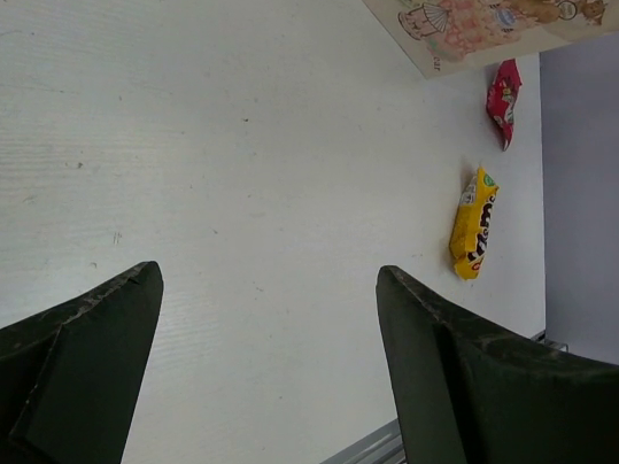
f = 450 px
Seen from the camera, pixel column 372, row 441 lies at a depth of 16.7 inches.
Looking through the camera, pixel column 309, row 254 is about 14.2 inches away.
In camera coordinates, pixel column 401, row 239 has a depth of 17.7 inches.
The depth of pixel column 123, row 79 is 9.9 inches.
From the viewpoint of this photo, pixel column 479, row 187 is 20.2 inches away.
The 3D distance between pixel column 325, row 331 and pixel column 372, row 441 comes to 5.1 inches.
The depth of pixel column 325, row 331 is 14.8 inches.
